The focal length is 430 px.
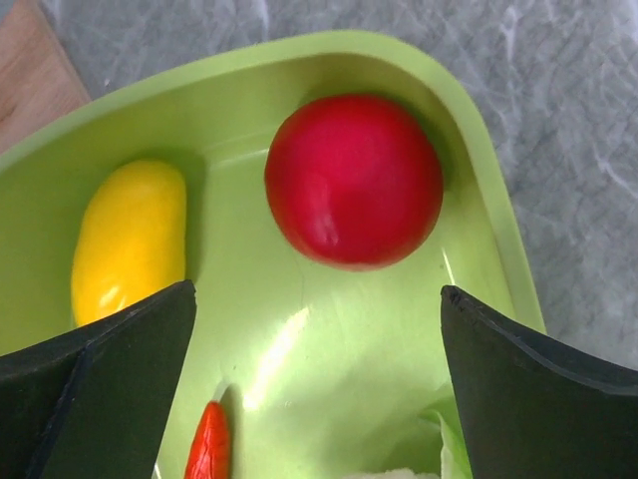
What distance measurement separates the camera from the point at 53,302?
0.867 feet

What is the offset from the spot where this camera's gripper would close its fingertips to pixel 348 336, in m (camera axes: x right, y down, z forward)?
(0.018, 0.038, 0.100)

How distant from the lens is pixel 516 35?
0.215m

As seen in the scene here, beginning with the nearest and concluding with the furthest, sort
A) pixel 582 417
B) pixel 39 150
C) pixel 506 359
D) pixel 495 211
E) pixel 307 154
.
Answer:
pixel 582 417
pixel 506 359
pixel 495 211
pixel 307 154
pixel 39 150

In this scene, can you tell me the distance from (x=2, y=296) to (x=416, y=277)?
0.228 meters

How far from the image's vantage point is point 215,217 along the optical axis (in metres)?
0.271

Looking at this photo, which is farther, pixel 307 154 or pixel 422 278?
pixel 422 278

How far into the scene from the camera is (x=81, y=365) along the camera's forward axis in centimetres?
8.4

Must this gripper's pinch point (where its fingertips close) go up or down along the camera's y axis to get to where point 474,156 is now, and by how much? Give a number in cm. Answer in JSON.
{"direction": "up", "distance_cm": 4.7}

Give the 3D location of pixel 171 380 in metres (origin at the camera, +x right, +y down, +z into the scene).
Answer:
(-0.044, 0.042, 0.131)

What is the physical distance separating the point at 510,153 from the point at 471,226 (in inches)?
1.89

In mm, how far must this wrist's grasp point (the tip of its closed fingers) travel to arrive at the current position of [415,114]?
90

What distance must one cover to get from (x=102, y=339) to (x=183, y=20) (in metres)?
0.258

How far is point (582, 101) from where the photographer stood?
0.675ft

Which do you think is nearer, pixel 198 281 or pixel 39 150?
pixel 39 150

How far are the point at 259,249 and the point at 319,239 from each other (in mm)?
95

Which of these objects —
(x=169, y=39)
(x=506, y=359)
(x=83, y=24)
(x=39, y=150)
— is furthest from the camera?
(x=83, y=24)

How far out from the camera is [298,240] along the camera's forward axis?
0.186 m

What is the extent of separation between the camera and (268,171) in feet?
0.623

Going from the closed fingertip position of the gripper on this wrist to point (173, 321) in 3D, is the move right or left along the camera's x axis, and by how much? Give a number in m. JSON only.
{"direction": "left", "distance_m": 0.043}

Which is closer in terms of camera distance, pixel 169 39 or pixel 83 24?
pixel 169 39

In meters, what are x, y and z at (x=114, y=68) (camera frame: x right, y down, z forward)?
(-0.145, -0.121, 0.309)

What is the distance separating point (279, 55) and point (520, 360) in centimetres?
13.8

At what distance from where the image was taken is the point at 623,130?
20.0 centimetres

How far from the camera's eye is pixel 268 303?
26.5cm

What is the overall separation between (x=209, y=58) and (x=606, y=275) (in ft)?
0.688

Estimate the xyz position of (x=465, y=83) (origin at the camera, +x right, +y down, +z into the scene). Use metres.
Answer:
(0.077, -0.082, 0.225)
